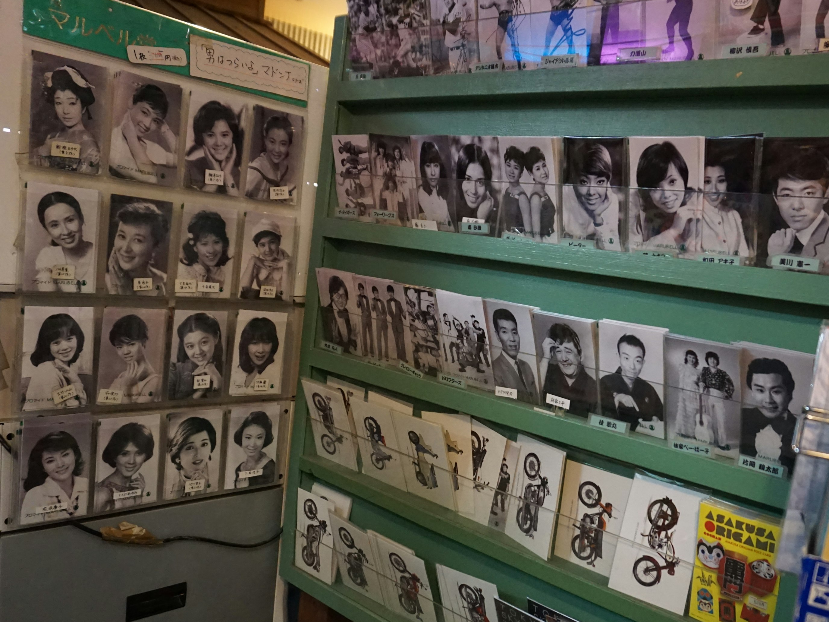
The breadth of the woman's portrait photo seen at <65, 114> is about 3.5 inches.
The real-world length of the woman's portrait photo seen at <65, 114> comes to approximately 5.5 inches.
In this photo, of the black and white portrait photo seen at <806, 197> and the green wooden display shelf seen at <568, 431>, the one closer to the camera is the black and white portrait photo.
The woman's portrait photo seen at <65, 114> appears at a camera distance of 39.1 inches.
